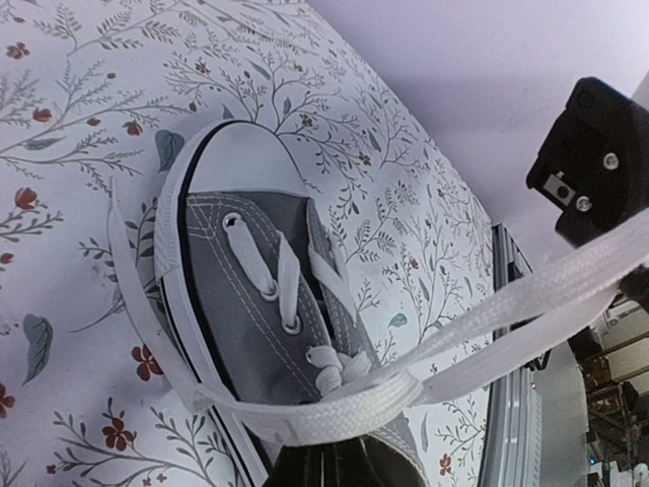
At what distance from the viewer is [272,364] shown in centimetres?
12.9

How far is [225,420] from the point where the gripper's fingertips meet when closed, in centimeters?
5.6

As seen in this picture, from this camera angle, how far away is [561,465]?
0.38m

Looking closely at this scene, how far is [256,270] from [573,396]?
78.3 cm

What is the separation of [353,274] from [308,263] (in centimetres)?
10.8

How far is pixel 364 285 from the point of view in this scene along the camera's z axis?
0.25m

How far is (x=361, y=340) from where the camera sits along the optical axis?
0.13 m

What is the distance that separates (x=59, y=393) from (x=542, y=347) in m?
0.17

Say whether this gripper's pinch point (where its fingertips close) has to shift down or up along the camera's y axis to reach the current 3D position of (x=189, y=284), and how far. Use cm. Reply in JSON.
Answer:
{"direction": "up", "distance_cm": 3.3}

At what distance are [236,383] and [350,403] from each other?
0.207 feet

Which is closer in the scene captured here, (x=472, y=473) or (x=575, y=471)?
(x=472, y=473)

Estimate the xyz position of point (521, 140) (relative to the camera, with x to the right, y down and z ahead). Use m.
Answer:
(0.358, -0.176, 0.532)

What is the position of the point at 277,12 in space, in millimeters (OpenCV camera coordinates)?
(-59, -301, 391)

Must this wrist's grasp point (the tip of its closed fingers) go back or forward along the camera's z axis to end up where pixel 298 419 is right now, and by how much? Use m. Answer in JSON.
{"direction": "back", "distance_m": 0.019}

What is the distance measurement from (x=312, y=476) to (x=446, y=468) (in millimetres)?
224

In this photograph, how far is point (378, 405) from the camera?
78 millimetres

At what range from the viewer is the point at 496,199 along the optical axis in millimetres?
613

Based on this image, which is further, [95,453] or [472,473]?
[472,473]

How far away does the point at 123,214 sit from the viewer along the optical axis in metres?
0.15

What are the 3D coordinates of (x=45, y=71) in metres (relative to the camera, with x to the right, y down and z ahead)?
(-0.164, -0.099, 0.143)

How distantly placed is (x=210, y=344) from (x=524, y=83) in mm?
603

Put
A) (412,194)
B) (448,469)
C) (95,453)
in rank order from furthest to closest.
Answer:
(412,194), (448,469), (95,453)

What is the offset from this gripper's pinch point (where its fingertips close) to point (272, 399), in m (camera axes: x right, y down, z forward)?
(-0.019, 0.011, 0.030)

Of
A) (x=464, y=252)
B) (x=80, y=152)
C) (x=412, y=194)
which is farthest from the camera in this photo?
(x=464, y=252)

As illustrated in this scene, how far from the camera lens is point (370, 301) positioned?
0.25 m

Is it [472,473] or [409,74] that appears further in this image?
[409,74]

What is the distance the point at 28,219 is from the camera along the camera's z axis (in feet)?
0.38
